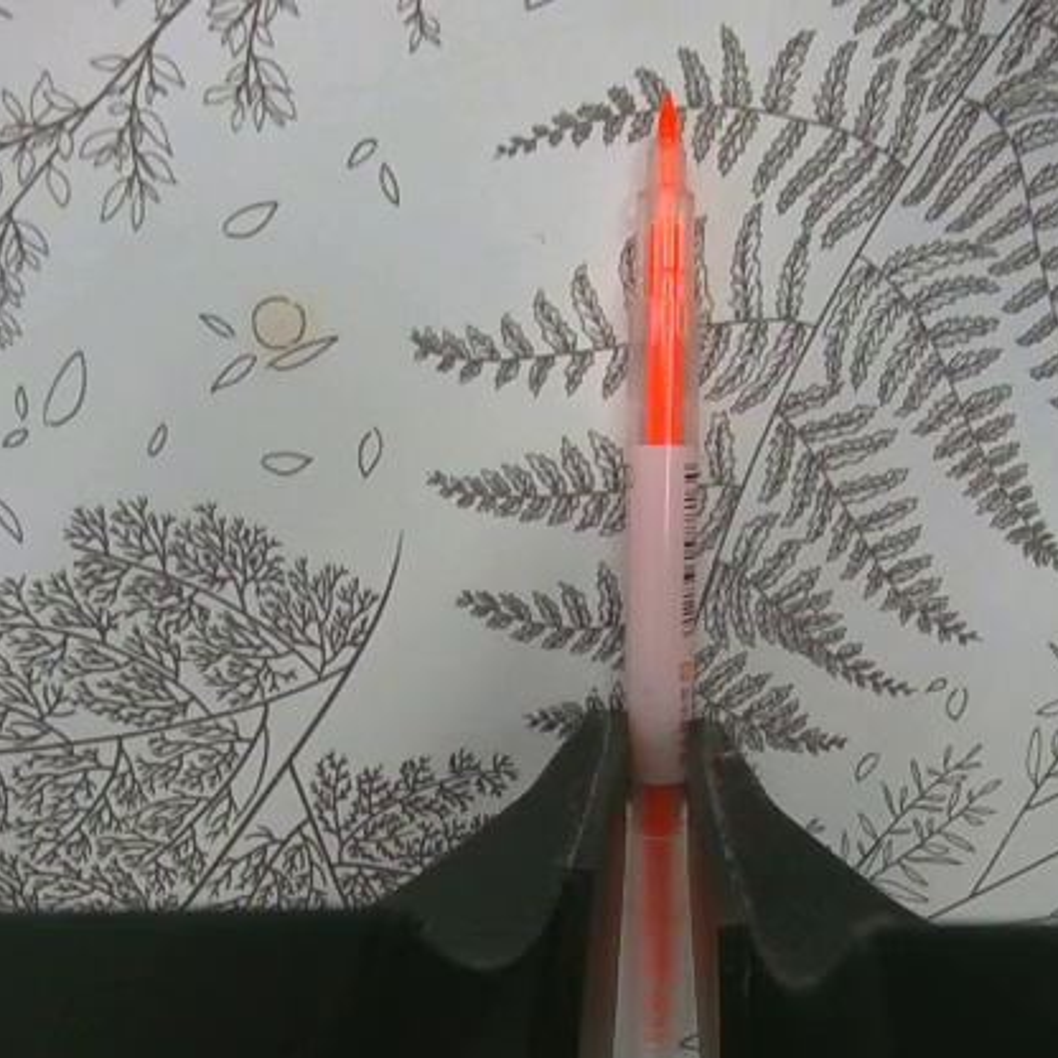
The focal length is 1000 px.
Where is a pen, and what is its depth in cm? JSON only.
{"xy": [665, 507], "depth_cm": 13.9}
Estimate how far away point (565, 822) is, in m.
0.100
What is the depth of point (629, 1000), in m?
0.161
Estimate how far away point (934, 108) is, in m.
0.136
